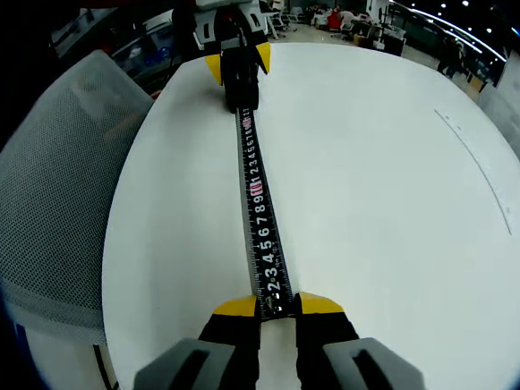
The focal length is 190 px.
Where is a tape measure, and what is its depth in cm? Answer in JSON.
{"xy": [268, 265], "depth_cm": 12.8}
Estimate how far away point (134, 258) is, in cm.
13.9
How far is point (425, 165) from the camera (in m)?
0.187
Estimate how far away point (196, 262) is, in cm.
14.0
